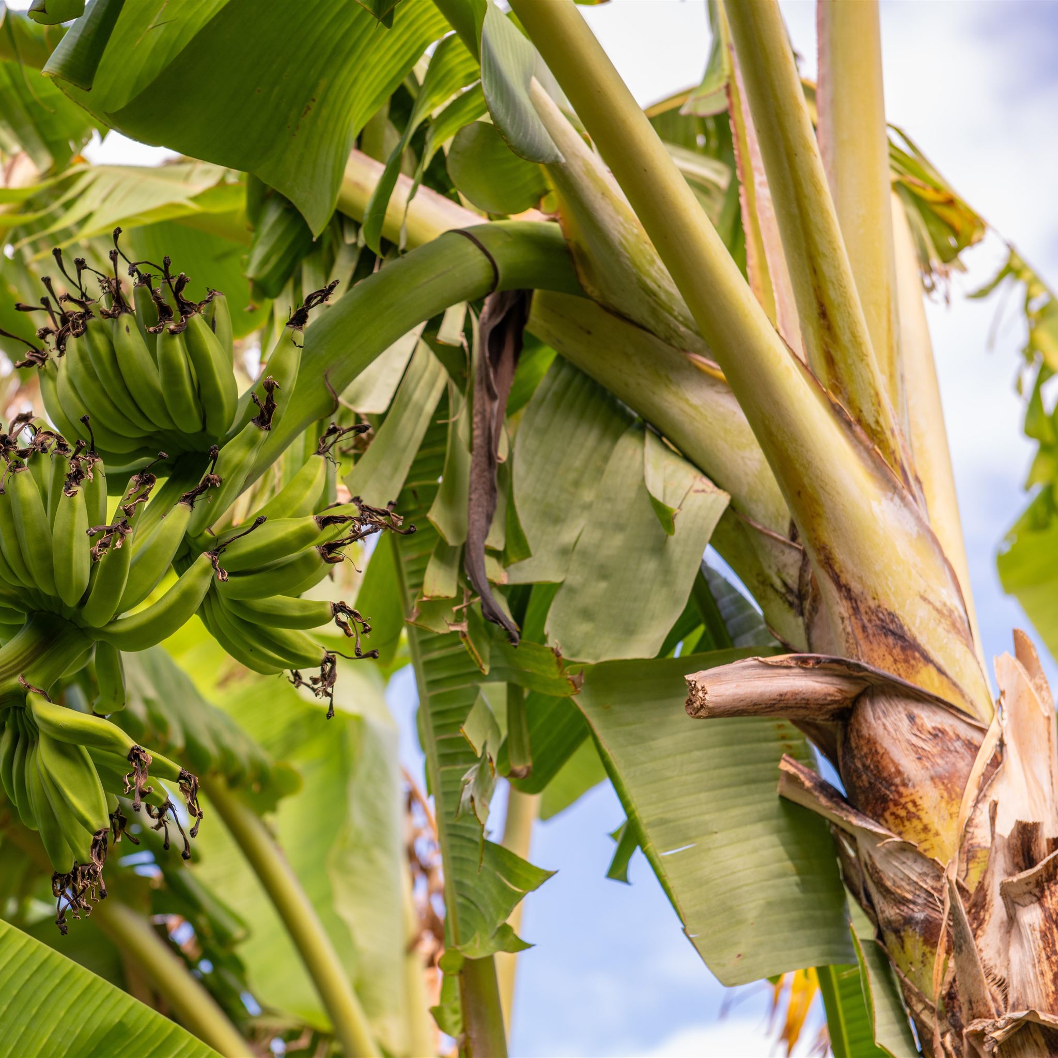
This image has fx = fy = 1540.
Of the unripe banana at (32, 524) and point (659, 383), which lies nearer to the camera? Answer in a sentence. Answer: When the unripe banana at (32, 524) and point (659, 383) are compared by distance to the camera, the closer is the unripe banana at (32, 524).
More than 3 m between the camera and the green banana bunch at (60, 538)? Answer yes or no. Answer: no
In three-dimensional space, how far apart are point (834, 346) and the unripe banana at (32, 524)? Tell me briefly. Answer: Point (834, 346) and the unripe banana at (32, 524) are 1.03 m apart.
